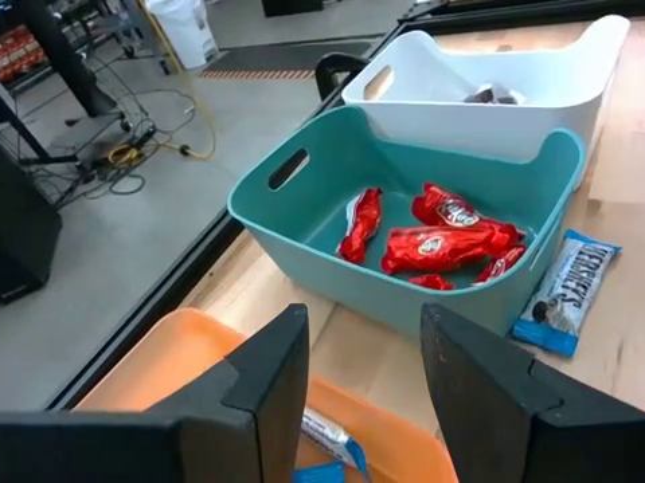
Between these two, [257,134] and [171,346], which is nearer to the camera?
[171,346]

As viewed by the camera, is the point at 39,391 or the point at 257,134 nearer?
the point at 39,391

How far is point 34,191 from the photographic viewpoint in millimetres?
2289

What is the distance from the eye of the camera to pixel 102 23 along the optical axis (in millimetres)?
4198

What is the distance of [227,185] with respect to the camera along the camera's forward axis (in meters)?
2.195

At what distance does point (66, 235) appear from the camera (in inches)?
90.81

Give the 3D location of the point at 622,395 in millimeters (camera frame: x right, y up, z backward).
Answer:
(151, -77, -214)

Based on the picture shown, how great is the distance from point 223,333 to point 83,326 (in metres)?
1.761

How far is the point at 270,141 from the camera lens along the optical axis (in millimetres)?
2399

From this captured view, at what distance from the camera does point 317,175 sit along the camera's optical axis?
1.190 ft

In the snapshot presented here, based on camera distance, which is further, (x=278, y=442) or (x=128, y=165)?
(x=128, y=165)

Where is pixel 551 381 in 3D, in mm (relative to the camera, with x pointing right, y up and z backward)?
(35, -22, -66)

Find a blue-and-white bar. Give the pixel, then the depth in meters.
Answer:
[565,290], 0.251 meters

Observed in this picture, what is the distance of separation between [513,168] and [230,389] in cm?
27.4

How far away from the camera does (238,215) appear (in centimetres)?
30.2

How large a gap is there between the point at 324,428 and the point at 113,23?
4.946 metres

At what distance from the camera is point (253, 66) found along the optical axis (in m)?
3.383

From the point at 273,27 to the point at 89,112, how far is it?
1800 mm
